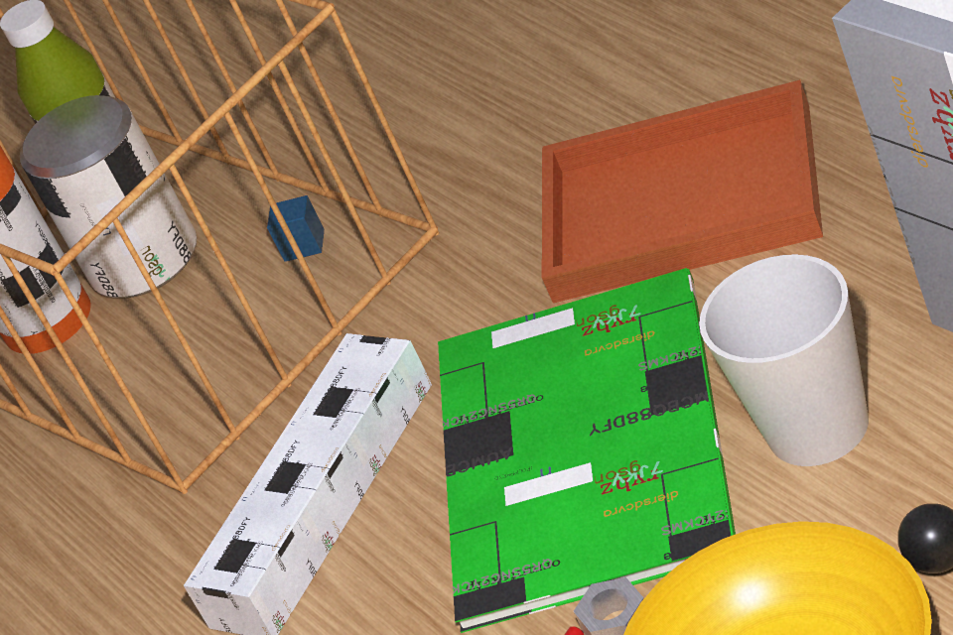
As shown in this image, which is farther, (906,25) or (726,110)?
(726,110)

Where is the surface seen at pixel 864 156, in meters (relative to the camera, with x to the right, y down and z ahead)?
(0.223, -0.093, 1.665)

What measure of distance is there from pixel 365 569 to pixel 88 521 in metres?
0.20

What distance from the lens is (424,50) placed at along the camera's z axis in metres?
1.89

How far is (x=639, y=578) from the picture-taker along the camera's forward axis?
1482mm

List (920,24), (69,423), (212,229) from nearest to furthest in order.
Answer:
(920,24), (69,423), (212,229)

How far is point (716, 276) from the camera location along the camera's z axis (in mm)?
1633

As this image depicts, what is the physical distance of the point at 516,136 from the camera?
179.0 centimetres

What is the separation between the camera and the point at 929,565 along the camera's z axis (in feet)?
4.60

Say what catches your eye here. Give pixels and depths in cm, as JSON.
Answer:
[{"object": "box", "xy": [308, 486], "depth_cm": 156.3}, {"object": "book", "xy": [580, 449], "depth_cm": 155.4}]

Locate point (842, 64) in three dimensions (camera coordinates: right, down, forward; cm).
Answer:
(21.9, -15.1, 173.3)

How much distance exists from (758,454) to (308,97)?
0.51 metres

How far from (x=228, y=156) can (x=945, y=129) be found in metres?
0.60

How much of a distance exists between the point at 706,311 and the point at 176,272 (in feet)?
1.45

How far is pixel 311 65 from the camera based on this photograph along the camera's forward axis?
1.70 meters

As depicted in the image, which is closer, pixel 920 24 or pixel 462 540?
pixel 920 24

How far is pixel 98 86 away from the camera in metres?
1.80

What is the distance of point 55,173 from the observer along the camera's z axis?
1736 millimetres
